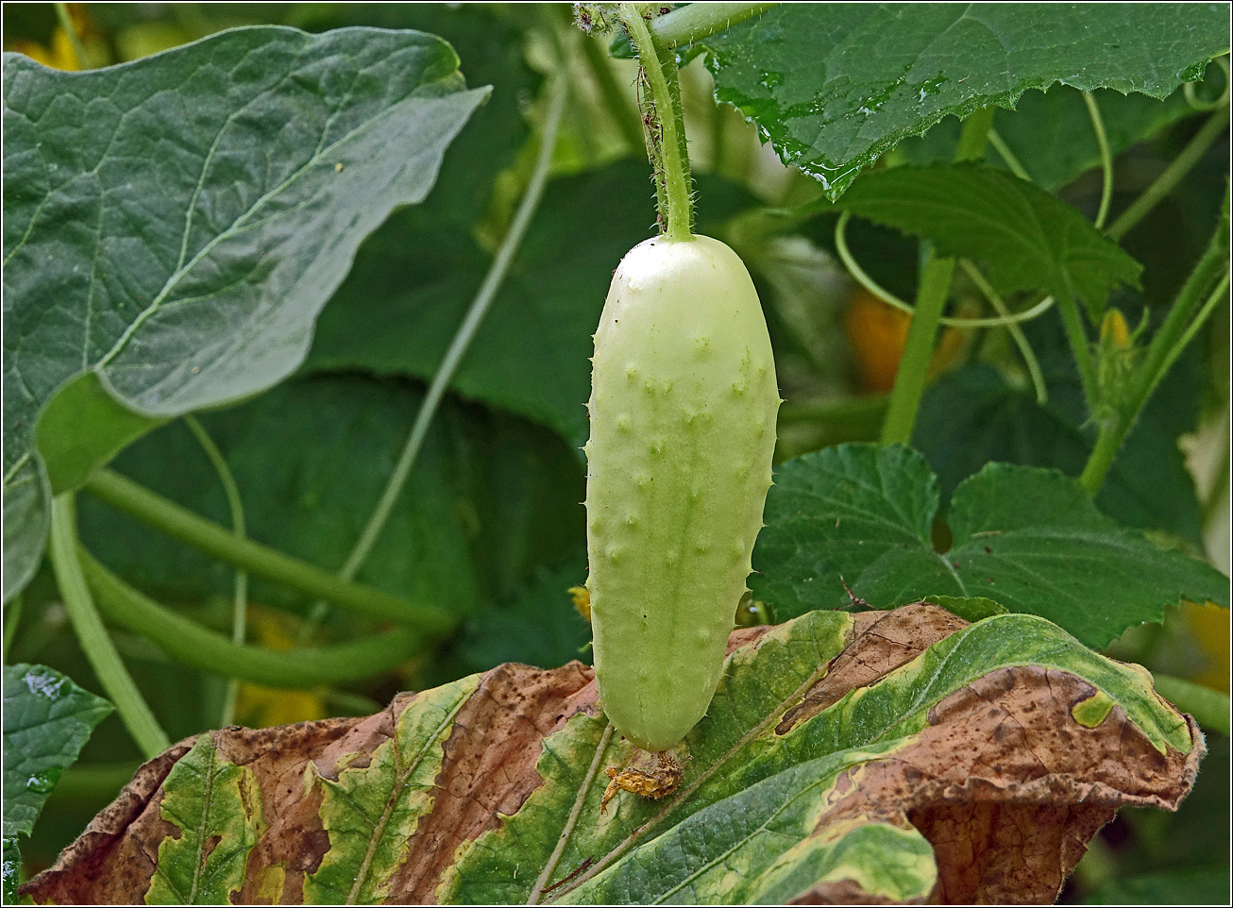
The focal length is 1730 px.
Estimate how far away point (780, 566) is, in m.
0.424
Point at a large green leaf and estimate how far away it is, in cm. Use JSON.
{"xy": [734, 802], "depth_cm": 35.2}
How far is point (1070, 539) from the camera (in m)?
0.440
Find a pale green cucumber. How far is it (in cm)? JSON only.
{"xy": [675, 477], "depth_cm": 33.7}
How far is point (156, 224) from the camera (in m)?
0.482
